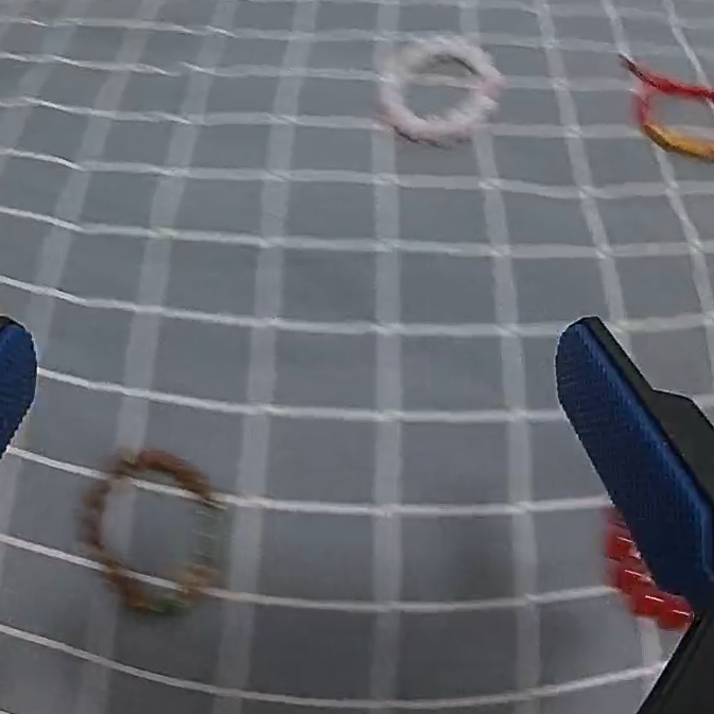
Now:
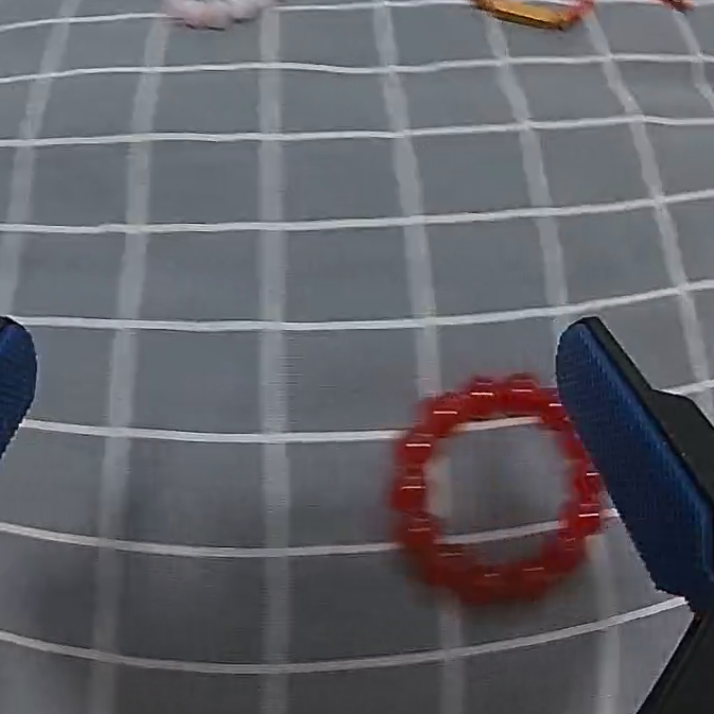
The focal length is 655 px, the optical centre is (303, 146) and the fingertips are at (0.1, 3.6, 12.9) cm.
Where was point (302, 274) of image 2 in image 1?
[536, 374]
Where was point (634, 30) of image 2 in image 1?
out of view
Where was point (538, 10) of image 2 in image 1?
[695, 142]
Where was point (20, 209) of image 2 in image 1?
[270, 306]
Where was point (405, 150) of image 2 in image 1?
[609, 268]
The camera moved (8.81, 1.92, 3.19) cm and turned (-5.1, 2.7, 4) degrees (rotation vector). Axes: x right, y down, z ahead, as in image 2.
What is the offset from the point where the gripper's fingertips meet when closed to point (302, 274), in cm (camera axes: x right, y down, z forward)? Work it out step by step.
Match in image 1: (536, 374)
Lens distortion: too large to triangulate
Depth: about 21.9 cm
Right of the camera = (x - centre x) * depth / focal length = (302 - 303) * 21.9 / 655 = 0.0 cm
Down from the camera = (y - centre y) * depth / focal length = (274 - 146) * 21.9 / 655 = 4.3 cm
Offset = (right, down, depth) - fingertips = (0.0, 4.3, 21.9) - (0.1, 3.6, 12.9) = (-0.1, 0.7, 9.0) cm
Would the fingertips close on that exact spot? no
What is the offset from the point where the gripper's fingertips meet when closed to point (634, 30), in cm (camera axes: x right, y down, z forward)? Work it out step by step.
Match in image 1: out of view, so can't triangulate
Depth: about 27.9 cm
Right of the camera: about 15.8 cm
Down from the camera: about -5.5 cm
Offset = (right, down, depth) - fingertips = (15.8, -5.5, 27.9) - (0.1, 3.6, 12.9) = (15.7, -9.1, 15.0) cm
Would the fingertips close on that exact spot? no
